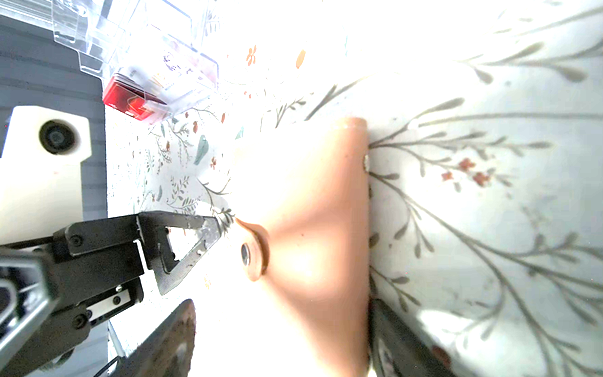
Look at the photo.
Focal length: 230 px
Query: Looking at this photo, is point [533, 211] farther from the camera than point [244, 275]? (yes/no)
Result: No.
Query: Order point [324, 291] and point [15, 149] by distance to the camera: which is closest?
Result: Point [324, 291].
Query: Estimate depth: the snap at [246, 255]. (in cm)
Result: 10.6 centimetres.
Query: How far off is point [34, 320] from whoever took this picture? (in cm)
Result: 7.1 centimetres.
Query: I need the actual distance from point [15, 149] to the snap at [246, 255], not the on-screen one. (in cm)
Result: 15.4 centimetres.
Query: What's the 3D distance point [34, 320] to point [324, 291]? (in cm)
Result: 9.9 centimetres.
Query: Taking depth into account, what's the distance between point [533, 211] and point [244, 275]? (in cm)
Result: 10.8 centimetres.
